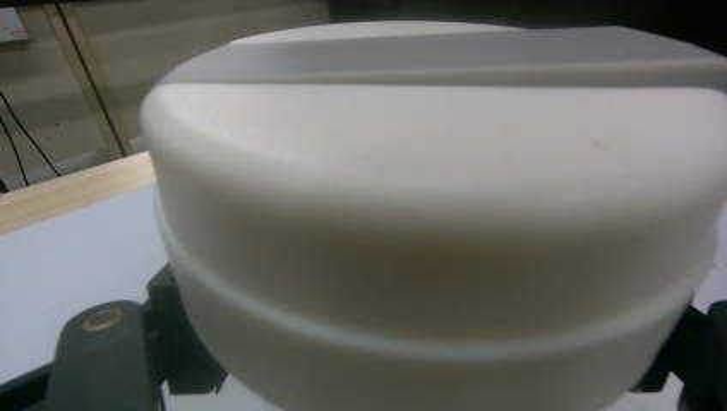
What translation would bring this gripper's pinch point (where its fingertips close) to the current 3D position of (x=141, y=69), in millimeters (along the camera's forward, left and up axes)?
(1078, 727, 449)

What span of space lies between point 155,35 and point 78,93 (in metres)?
0.290

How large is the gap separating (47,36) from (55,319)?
1.204m

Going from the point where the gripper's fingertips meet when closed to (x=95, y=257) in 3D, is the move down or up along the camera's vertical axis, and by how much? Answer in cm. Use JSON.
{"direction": "down", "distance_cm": 2.2}

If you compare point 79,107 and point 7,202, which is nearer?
point 7,202

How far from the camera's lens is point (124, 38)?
1.126 metres

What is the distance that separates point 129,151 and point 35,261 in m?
1.262

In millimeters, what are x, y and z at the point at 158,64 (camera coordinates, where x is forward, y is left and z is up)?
(1215, 675, 467)

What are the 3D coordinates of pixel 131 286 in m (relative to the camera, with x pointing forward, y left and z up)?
(0.192, 0.121, -0.042)

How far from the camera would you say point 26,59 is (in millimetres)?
989

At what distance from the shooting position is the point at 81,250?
0.700 feet

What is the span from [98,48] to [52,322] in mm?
1236

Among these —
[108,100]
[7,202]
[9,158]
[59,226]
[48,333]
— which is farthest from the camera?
[108,100]

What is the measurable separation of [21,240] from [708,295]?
38.2 cm

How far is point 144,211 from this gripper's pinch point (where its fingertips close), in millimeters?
200

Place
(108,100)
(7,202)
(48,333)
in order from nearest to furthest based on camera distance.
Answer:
1. (48,333)
2. (7,202)
3. (108,100)

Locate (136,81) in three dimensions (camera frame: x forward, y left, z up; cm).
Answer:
(119.7, 73.7, 40.4)

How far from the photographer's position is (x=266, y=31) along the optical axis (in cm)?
138.6

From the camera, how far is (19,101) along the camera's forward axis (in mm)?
1014

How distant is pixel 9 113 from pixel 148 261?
1.176 metres

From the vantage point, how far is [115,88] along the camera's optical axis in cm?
116.7

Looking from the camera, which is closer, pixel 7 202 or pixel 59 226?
pixel 59 226

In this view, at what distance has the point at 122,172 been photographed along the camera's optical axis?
32.3cm

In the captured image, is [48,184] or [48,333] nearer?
[48,333]

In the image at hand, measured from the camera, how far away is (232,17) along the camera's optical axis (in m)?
1.284

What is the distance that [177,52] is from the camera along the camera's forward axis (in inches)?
48.61
